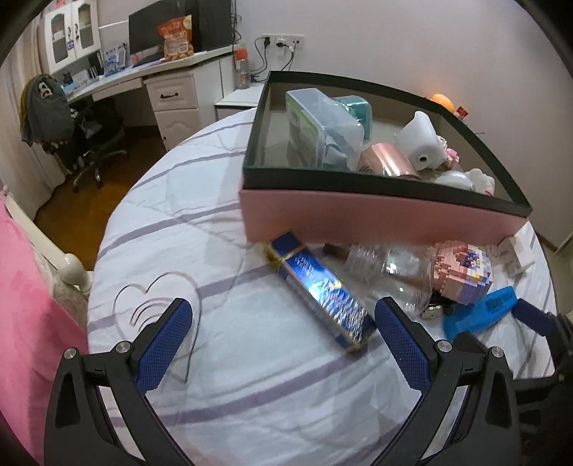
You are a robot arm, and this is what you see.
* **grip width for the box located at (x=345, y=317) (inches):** 0.9
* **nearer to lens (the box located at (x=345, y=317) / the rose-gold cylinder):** box
